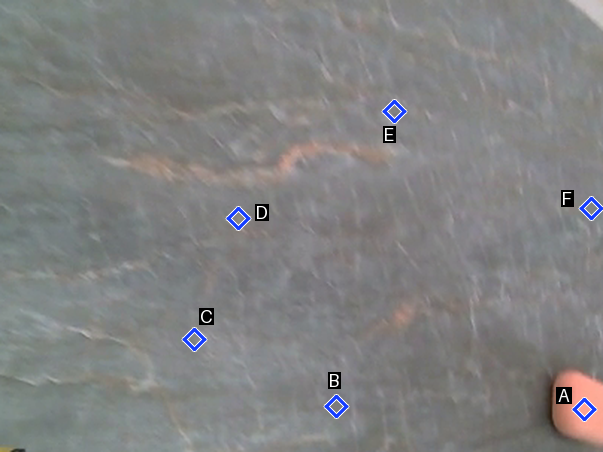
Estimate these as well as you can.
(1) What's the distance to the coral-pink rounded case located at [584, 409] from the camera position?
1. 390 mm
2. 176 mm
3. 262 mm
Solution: 1. 390 mm
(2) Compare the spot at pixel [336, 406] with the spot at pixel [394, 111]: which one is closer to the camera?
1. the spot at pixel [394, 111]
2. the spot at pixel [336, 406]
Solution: 2. the spot at pixel [336, 406]
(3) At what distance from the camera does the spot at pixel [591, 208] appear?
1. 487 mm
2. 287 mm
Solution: 1. 487 mm
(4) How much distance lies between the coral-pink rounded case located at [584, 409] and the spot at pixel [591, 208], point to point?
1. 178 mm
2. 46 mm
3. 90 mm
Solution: 1. 178 mm
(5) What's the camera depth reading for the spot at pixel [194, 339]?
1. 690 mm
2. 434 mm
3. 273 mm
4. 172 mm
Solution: 3. 273 mm
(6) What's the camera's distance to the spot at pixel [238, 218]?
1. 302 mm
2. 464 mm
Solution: 1. 302 mm
